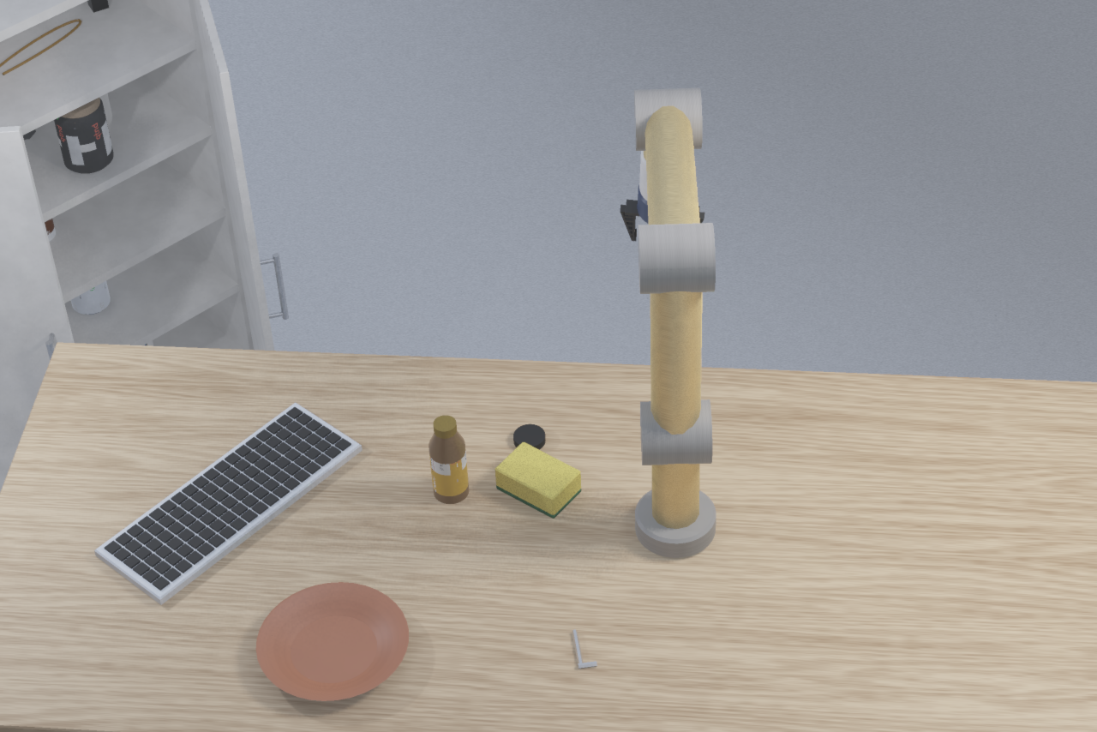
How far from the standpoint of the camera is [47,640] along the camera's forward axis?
108.66 inches

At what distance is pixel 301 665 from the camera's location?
271.1 cm

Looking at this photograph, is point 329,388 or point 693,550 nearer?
point 693,550

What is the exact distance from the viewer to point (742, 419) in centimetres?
300.2

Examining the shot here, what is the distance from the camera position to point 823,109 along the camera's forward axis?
15.909ft

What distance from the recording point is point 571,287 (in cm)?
444.6

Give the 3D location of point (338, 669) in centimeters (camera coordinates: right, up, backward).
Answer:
(-25.7, -37.2, -270.5)

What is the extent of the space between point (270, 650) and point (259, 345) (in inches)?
54.70

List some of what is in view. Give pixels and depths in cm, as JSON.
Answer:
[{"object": "sponge", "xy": [538, 480], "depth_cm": 287.8}, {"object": "keyboard", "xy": [227, 502], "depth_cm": 289.9}]

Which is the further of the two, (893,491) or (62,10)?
(62,10)

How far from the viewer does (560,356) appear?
429.9 centimetres

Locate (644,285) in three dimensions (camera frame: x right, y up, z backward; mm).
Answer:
(110, 92, -2532)

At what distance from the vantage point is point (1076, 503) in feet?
9.40

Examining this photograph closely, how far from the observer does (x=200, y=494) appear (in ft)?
9.55

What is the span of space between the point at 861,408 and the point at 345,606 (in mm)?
763

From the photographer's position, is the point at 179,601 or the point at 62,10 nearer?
the point at 179,601

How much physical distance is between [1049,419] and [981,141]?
186.6 centimetres

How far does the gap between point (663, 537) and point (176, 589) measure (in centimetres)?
62.3
